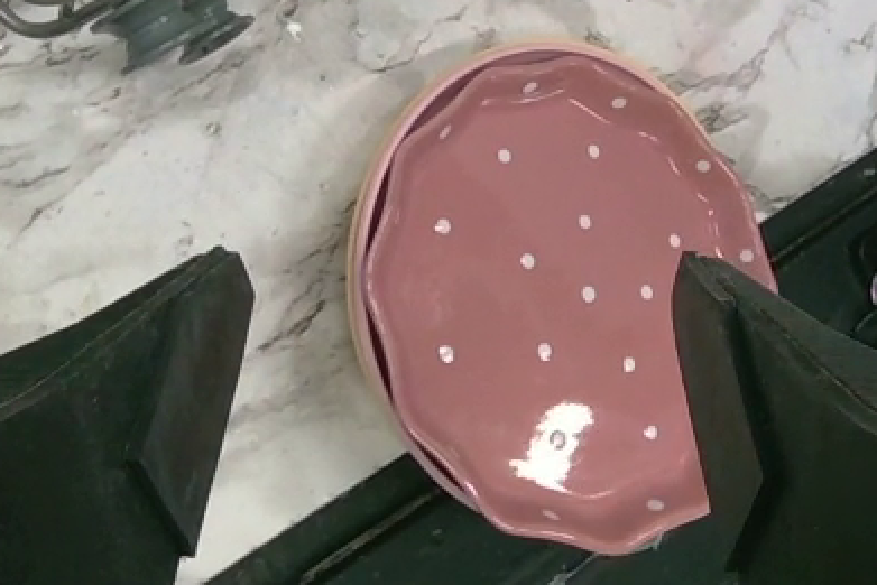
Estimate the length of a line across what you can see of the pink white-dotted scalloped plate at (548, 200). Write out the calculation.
Real size ≈ 19.3 cm
Edges: (494, 522), (626, 75)
Size in pixels = sqrt((626 - 494)^2 + (522 - 75)^2) = 466 px
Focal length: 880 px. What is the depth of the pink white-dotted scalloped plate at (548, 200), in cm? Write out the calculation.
Depth = focal length * real size / size in pixels = 880 * 19.3 / 466 = 36.4 cm
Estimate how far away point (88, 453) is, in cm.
9.1
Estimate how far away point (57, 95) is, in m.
0.31
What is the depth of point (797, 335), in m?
0.10
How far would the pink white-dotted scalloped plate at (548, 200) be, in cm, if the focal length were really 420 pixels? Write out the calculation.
Depth = focal length * real size / size in pixels = 420 * 19.3 / 466 = 17.4 cm
